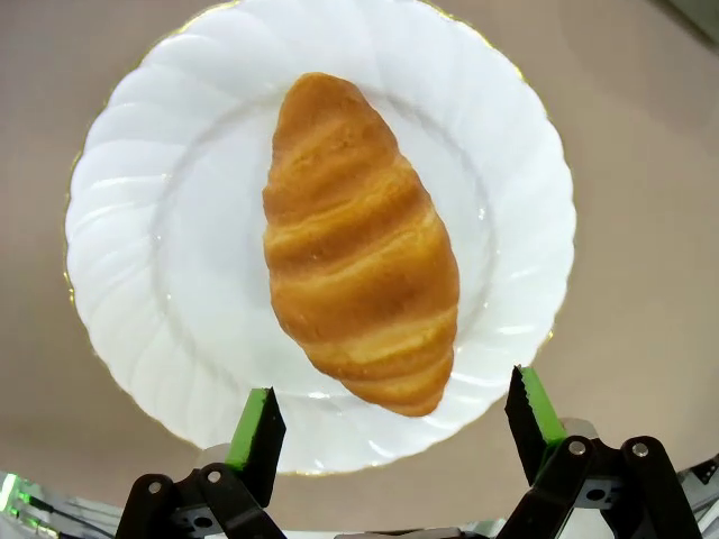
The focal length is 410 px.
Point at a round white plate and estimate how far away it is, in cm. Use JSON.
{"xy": [145, 226], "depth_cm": 14.4}
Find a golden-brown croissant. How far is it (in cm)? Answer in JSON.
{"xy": [357, 249], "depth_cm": 12.6}
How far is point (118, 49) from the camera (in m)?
0.122
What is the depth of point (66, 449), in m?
0.196
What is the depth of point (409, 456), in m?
0.233
